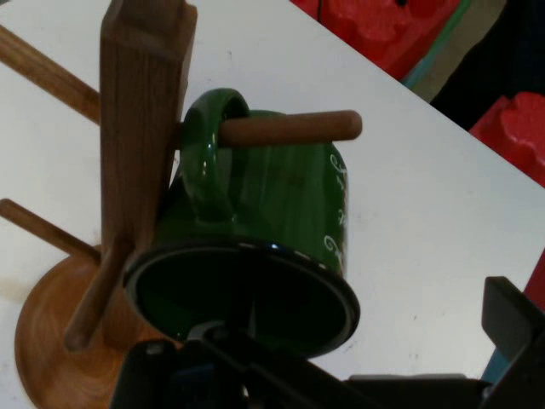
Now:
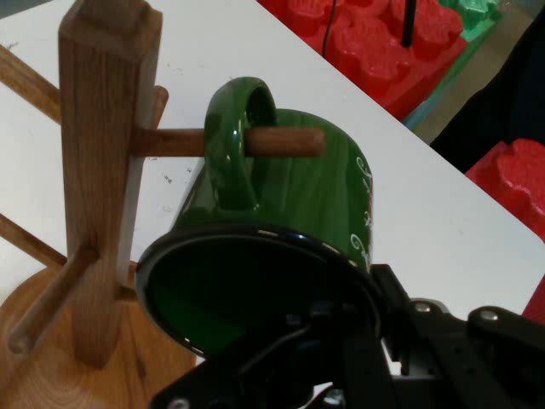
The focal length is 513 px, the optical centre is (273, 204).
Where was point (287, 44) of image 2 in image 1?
[283, 12]
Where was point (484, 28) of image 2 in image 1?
out of view
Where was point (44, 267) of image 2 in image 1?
[67, 256]
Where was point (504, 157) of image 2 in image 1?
[507, 112]
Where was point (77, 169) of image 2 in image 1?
[116, 167]
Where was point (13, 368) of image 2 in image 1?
[46, 358]
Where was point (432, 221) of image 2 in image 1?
[441, 182]
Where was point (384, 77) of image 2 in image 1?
[381, 38]
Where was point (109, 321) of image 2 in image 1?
hidden
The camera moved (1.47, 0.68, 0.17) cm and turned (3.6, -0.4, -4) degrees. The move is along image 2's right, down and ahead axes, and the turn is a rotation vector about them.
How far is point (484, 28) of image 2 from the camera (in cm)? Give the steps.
Match in image 1: out of view, so can't triangulate
Depth ≈ 99.3 cm
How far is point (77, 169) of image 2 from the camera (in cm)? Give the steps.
Match in image 1: (116, 167)
Lens distortion: small
Without the rotation = (116, 167) rotated by (-3.6, 0.4, 4) degrees = (122, 189)
Parallax in x = 122 − 77 = 45 px
Pixels from centre = 122 − 273 = -151 px
Depth = (focal length × move right − pixels from centre × move ahead) ÷ parallax = (513 × 1.47 − (-151) × 0.17) ÷ 45 = (754.11 − (-25.67)) ÷ 45 = 779.78 ÷ 45 = 17.3 cm
